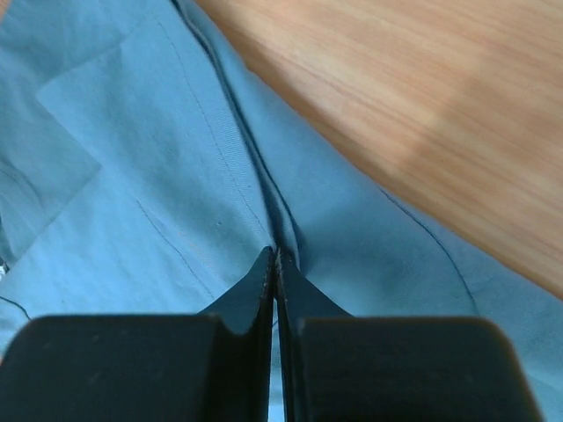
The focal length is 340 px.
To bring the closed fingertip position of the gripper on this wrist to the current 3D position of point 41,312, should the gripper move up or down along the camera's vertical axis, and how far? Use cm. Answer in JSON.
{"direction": "down", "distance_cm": 5.9}

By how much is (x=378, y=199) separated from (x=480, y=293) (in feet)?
0.157

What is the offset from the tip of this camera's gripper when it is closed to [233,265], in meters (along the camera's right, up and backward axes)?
(-0.019, -0.005, -0.007)

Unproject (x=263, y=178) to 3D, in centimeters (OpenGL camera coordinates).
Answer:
(-0.6, 1.2, -13.7)

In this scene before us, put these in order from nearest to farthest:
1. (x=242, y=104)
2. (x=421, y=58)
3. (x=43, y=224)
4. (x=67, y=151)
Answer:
1. (x=421, y=58)
2. (x=242, y=104)
3. (x=67, y=151)
4. (x=43, y=224)

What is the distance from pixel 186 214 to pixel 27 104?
0.386 ft

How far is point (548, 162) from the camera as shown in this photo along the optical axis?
4.16 inches

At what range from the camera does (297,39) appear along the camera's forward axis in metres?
0.122

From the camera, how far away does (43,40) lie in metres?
0.164

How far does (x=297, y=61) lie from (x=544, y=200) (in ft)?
0.315

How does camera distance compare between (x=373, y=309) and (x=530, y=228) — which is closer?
(x=530, y=228)

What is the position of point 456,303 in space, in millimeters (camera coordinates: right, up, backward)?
(64, -34, -121)

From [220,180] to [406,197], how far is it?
0.076 metres

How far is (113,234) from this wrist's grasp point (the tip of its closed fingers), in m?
0.105

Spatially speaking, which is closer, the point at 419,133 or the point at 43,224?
the point at 419,133

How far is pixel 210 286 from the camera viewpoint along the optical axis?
0.179 metres

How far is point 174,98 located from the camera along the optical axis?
140 mm

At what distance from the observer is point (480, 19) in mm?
100

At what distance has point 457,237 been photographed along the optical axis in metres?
0.119

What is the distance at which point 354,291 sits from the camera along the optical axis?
0.139 m

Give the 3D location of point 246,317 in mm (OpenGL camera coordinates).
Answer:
(-7, -24, -75)

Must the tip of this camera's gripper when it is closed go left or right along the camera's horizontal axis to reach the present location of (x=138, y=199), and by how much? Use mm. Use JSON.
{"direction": "left", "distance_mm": 63}

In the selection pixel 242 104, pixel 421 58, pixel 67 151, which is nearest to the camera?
pixel 421 58

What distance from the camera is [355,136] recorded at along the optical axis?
0.416 feet

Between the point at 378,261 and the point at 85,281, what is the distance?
192 mm

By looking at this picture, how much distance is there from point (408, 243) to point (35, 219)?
0.229m

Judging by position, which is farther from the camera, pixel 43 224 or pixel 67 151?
pixel 43 224
